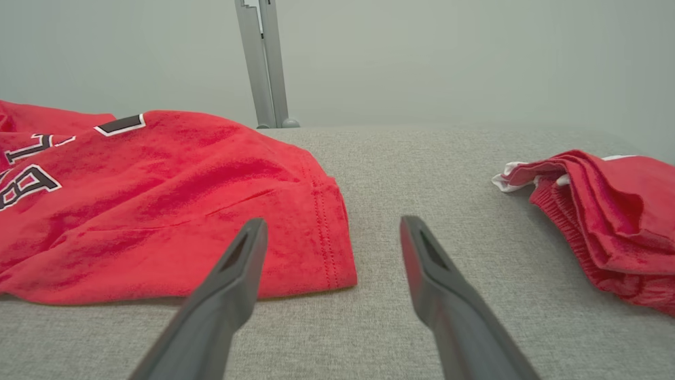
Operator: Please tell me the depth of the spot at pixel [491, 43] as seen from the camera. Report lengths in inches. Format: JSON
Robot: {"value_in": 26.4}
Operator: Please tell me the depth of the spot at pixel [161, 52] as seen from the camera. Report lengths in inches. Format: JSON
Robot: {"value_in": 25.9}
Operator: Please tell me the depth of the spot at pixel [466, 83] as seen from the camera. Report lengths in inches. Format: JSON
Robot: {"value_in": 28.2}
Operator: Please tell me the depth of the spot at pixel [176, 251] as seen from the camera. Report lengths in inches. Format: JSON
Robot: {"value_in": 8.3}
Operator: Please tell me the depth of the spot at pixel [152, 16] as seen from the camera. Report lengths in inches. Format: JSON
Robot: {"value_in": 24.5}
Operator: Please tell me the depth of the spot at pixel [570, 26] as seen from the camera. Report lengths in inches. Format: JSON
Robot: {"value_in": 25.8}
